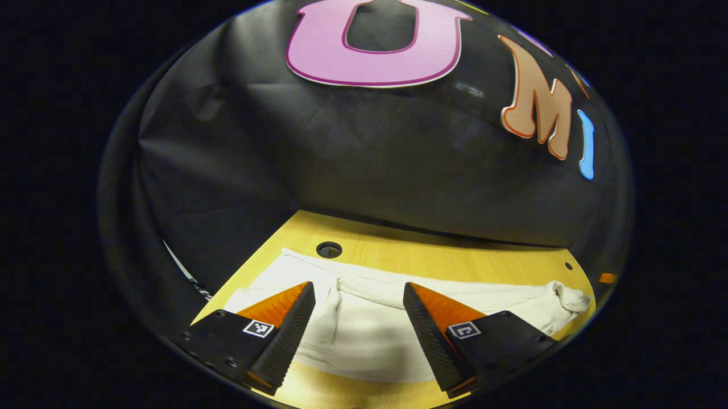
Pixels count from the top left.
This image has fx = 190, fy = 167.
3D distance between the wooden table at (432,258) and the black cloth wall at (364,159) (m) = 0.25
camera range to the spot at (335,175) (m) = 0.29
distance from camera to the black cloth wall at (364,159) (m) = 0.26
